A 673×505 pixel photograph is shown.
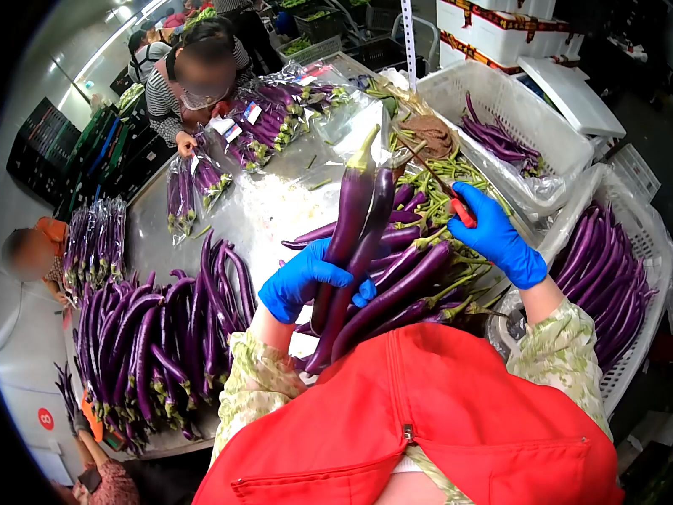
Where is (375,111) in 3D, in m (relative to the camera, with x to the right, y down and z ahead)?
(0.108, -0.434, 0.705)

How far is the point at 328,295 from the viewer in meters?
0.322

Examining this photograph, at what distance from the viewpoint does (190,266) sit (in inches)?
28.38

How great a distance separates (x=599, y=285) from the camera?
352 mm

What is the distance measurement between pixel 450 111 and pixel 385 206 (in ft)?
3.146

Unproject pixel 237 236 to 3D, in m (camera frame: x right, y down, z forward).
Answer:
(-0.285, -0.046, 0.702)

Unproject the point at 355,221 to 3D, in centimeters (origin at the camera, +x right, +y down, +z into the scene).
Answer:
(1.9, -3.2, 27.0)

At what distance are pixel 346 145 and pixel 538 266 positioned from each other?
0.599 m

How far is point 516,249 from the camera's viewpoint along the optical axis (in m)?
0.257

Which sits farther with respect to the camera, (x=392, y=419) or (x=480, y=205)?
(x=480, y=205)

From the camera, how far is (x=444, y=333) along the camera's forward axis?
35.8 centimetres

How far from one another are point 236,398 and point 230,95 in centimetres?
96.8

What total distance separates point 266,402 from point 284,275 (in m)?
0.177

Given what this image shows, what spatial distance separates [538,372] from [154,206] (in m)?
1.275

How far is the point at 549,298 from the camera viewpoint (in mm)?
243

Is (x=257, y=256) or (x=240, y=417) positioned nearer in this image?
(x=240, y=417)

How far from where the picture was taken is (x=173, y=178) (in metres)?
0.803

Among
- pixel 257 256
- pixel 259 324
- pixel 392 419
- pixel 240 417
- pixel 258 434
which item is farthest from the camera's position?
pixel 257 256

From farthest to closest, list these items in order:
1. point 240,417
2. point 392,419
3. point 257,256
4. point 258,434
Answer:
point 257,256
point 240,417
point 258,434
point 392,419

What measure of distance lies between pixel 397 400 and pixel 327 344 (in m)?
0.160

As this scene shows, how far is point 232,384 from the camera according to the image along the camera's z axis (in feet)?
1.024

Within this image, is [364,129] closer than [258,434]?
No

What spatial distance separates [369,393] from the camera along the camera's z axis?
0.760 ft
